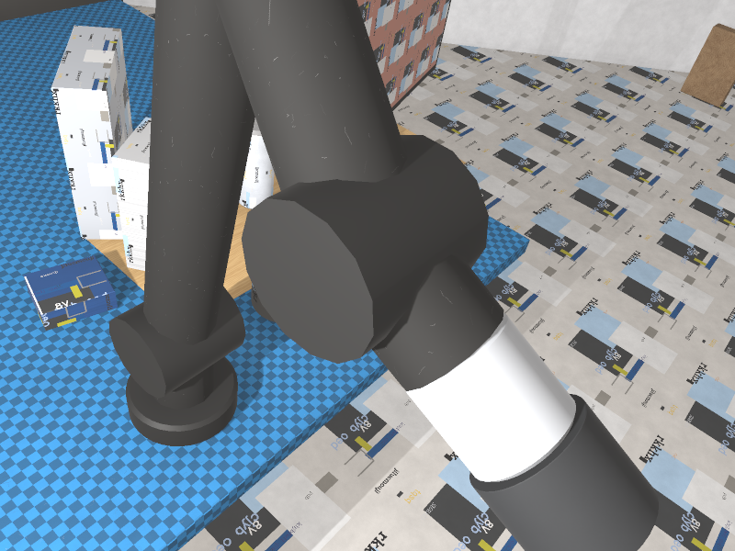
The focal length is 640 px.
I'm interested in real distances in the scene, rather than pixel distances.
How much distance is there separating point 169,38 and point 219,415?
0.403 meters

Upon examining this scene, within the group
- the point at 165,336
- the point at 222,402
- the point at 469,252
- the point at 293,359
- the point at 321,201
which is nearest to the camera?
the point at 321,201

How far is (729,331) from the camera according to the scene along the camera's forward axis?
82.00 inches

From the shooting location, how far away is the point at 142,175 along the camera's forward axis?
0.721 metres

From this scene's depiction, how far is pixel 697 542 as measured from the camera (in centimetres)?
150.8

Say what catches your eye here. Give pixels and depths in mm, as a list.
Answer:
- box [93,124]: 740 mm

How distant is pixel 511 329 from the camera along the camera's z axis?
31.3 cm

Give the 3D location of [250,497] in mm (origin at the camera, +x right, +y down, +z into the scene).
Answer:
(-263, 497, 1426)

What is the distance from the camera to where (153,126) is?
0.410 metres

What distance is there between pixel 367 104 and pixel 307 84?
0.094 feet

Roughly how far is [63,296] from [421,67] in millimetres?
718

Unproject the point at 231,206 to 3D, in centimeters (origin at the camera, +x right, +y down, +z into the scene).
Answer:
(-9.9, -5.0, 46.0)

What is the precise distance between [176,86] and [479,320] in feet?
0.727

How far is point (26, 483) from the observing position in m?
0.598

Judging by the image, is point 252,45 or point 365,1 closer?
point 252,45

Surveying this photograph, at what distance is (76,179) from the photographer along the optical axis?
2.576 ft

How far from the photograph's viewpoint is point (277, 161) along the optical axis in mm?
305

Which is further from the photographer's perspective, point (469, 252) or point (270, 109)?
point (469, 252)
